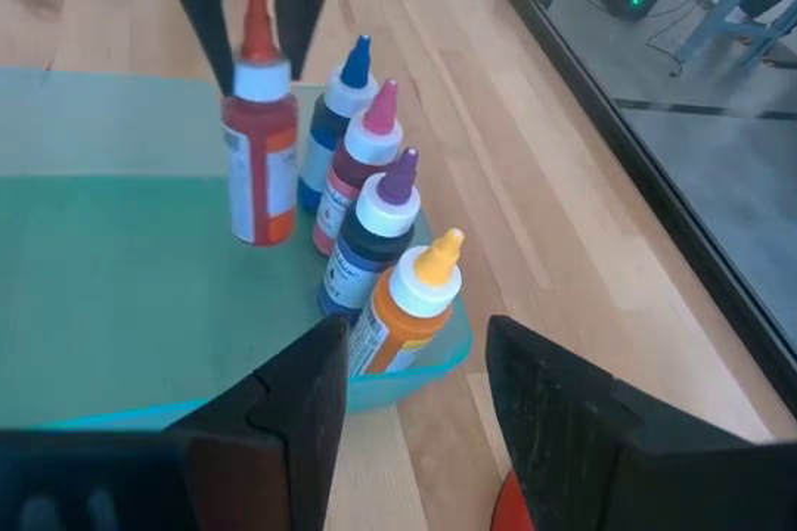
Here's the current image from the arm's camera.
Input: After the wrist spins the camera half a turn around its viewing axis, where would the orange bottle at column 405, row 317 be relative to the red bottle at column 260, row 108: right or left?
Output: left
Input: To centre the orange cap at column 260, row 52 by trimming the frame, which side should I trim, right or left?
Output: right
Input: To wedge a folded napkin into the gap between the orange bottle at column 405, row 317 and the orange cap at column 260, row 52, which side of the orange bottle at column 405, row 317 should it go against, from the camera's view: right or left?
Output: left
Input: To drag a selection box from the center of the orange bottle at column 405, row 317 to the center of the red bottle at column 260, row 108 in top-origin pixel coordinates, would the y displacement be negative or positive?
Output: negative
